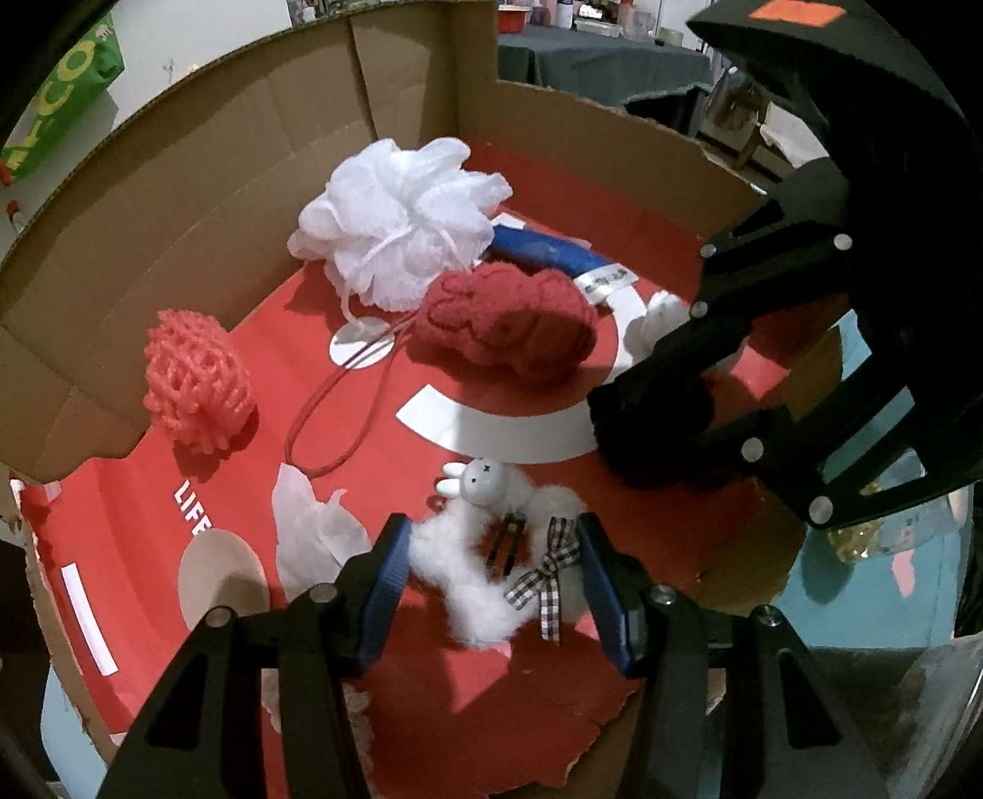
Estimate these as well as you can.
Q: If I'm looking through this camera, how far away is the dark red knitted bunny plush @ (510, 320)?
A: 13.0 centimetres
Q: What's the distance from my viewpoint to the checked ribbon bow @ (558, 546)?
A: 10.2 centimetres
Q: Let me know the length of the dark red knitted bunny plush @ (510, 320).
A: 6.8 centimetres
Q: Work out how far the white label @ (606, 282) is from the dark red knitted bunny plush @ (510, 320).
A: 4.8 centimetres
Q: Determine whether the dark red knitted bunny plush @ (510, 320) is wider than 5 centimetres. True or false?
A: false
